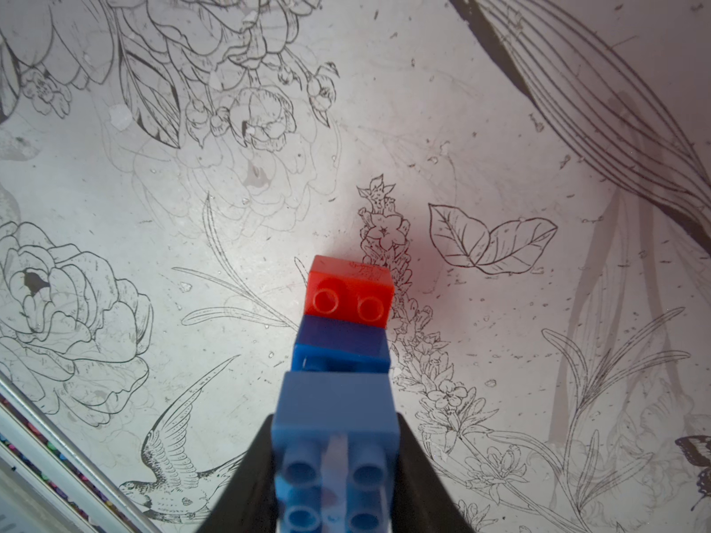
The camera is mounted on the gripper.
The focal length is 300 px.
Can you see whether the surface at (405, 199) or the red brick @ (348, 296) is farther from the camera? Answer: The surface at (405, 199) is deeper.
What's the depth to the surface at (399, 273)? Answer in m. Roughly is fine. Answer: I'd say 0.17 meters.
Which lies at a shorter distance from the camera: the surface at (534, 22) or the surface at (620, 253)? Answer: Pretty sure it's the surface at (534, 22).
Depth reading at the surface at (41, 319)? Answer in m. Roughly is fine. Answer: Looks like 0.18 meters.
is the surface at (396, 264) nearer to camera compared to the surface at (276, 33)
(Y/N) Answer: N
